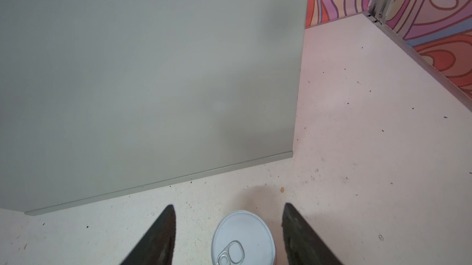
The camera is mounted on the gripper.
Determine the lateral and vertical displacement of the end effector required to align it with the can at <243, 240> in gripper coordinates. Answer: 23 millimetres to the right, then 138 millimetres down
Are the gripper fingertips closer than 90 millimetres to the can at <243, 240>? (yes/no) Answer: No
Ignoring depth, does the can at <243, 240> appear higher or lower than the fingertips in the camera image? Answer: Lower
